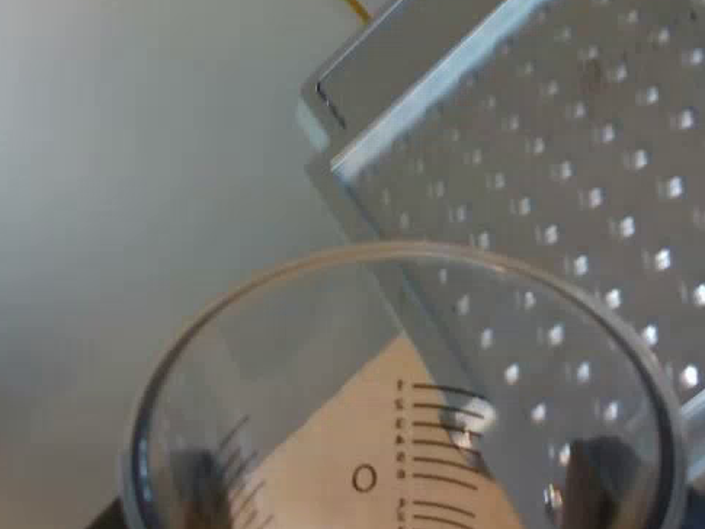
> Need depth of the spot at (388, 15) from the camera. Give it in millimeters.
396
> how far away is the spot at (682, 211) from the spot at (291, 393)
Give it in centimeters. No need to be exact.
18
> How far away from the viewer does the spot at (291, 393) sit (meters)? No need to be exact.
0.11
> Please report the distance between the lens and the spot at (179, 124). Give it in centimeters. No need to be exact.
106
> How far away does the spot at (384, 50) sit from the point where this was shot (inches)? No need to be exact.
15
